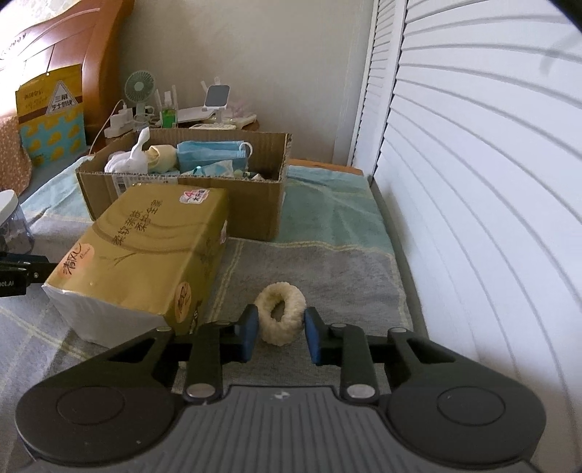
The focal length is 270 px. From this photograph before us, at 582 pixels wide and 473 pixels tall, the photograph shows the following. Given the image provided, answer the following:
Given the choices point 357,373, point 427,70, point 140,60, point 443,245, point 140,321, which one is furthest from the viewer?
point 140,60

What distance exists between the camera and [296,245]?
25.3cm

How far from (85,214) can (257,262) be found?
9.60 inches

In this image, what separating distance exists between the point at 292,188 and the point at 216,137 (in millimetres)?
119

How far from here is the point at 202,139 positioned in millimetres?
324

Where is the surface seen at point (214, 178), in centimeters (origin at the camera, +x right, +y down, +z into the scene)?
(-5.7, -6.0, 21.7)

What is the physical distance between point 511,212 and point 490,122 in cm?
6.9

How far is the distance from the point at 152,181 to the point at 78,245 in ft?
0.320

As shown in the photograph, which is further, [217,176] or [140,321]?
[217,176]

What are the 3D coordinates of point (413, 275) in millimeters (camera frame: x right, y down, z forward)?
(131, 26, 246)

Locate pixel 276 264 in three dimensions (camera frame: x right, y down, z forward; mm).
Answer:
(-5, 12, 231)

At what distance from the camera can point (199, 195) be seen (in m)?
0.202

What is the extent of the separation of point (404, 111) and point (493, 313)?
11.31 inches

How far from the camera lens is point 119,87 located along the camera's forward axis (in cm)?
73.7

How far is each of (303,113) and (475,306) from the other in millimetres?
877

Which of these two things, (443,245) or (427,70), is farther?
(427,70)

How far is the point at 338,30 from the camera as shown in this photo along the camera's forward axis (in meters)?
0.649

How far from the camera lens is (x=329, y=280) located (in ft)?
0.710

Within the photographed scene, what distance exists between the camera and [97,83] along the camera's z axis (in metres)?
0.609

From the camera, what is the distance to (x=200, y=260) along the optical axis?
17.0 cm

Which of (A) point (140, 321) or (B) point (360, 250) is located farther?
(B) point (360, 250)

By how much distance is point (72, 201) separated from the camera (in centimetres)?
30.3

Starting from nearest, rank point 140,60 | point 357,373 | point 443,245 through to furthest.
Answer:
point 357,373 < point 443,245 < point 140,60
